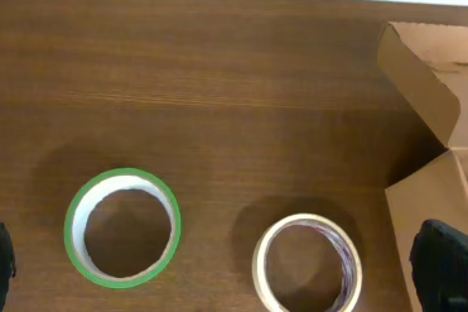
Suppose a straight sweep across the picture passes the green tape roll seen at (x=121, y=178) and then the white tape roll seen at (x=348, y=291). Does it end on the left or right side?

right

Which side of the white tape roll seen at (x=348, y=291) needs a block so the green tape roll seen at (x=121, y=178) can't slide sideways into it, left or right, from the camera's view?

left

